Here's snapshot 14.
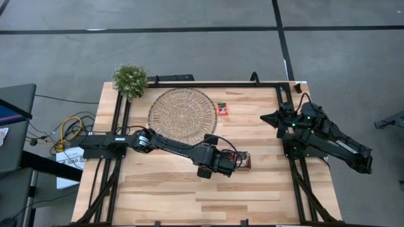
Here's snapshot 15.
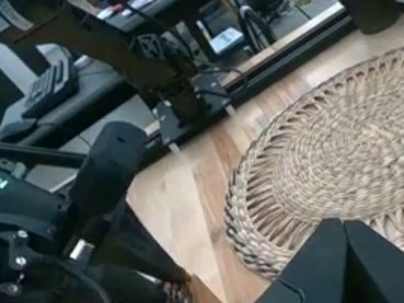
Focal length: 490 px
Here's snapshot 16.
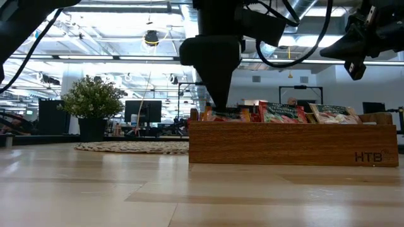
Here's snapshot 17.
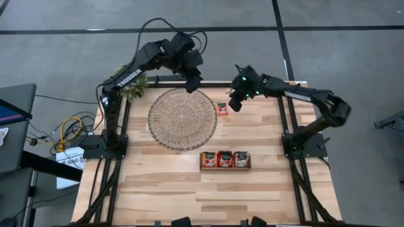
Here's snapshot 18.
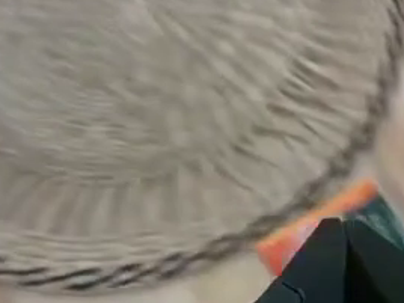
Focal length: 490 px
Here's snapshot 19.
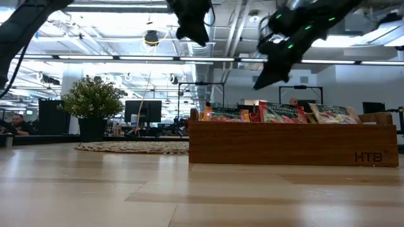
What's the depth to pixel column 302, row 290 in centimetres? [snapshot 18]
7.0cm
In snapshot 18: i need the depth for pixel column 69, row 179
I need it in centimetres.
32.0cm
